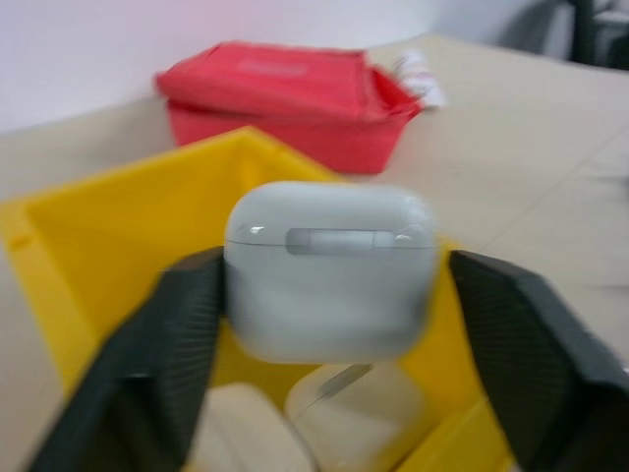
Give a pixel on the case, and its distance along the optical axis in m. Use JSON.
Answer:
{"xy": [329, 269], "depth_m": 0.088}

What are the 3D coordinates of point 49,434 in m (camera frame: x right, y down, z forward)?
(-0.037, 0.028, 0.053)

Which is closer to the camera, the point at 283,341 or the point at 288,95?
the point at 283,341

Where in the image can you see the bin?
(118, 226)

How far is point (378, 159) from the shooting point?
0.329m

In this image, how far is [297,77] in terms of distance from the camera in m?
0.381

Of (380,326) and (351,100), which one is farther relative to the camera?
(351,100)

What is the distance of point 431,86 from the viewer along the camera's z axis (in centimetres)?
47.8

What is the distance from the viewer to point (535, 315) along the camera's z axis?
0.065 m

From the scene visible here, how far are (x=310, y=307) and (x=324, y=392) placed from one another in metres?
0.087

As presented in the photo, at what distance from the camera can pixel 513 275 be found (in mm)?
76

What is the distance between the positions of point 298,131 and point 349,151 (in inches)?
1.81

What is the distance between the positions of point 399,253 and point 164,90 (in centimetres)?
33.1

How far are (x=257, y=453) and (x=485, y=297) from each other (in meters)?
0.103

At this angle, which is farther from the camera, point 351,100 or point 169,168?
point 351,100

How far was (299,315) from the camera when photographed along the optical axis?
0.295 ft

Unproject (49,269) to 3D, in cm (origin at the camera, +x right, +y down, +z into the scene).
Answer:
(-8.8, 1.1, 12.8)

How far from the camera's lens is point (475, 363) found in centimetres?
8.3

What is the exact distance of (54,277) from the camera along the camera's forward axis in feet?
0.411
